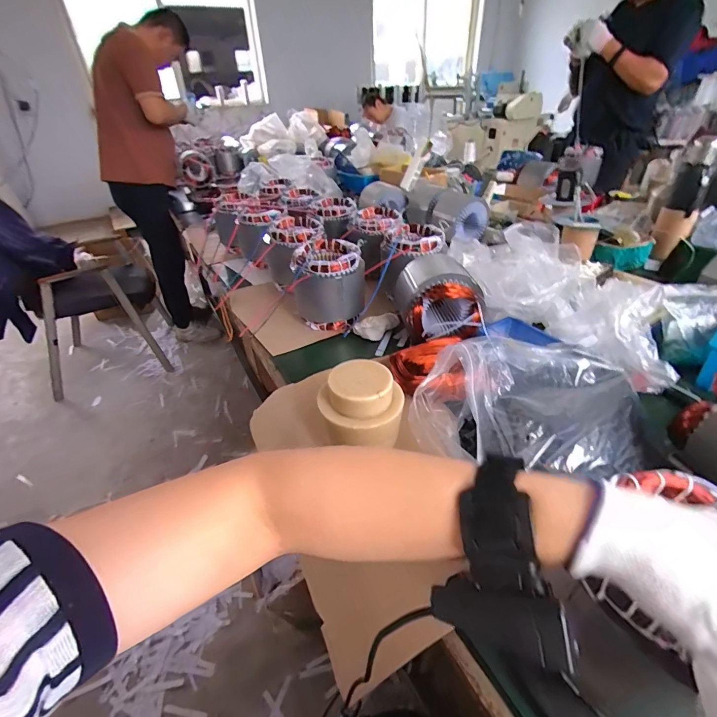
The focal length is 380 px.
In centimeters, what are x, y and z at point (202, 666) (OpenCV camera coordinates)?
(-41.7, 82.4, 101.3)

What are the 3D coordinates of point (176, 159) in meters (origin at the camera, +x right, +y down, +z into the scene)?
(-1.003, -1.098, 2.093)

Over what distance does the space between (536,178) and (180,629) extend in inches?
83.81

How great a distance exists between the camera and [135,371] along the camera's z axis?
6.945 feet

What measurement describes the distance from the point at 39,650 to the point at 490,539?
20.3cm

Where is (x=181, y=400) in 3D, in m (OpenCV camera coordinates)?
(-0.996, 0.238, 2.138)

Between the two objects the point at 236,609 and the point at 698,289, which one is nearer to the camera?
the point at 698,289

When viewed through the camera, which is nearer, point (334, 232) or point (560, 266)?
point (560, 266)

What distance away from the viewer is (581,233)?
1.027 meters

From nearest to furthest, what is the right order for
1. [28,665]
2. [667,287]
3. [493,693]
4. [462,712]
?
1. [28,665]
2. [493,693]
3. [667,287]
4. [462,712]

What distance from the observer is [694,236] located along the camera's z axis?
0.918 metres

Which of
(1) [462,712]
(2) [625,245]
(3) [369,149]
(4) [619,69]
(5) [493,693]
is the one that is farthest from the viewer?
(3) [369,149]

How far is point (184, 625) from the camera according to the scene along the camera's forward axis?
109.7 cm

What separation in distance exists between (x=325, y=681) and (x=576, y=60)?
110.99 inches

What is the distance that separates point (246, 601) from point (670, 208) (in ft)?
5.530

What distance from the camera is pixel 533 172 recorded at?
5.576 ft

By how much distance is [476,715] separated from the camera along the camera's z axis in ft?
3.091

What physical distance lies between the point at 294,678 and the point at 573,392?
3.423ft

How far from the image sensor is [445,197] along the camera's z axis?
1358mm

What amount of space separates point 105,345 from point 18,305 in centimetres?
65.6

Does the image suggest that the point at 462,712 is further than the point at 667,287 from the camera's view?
Yes

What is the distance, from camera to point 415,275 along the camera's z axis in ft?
2.673

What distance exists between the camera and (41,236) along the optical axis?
1.983 metres
